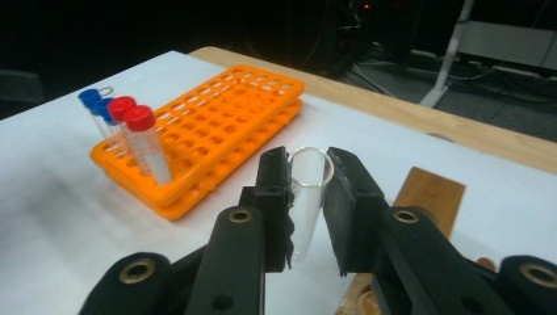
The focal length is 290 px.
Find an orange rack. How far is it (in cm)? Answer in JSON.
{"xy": [220, 121], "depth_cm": 32.6}
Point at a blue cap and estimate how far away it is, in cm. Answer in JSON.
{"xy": [89, 96], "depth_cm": 23.8}
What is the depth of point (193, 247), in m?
0.259
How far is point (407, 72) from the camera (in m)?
1.781
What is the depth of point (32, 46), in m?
0.865
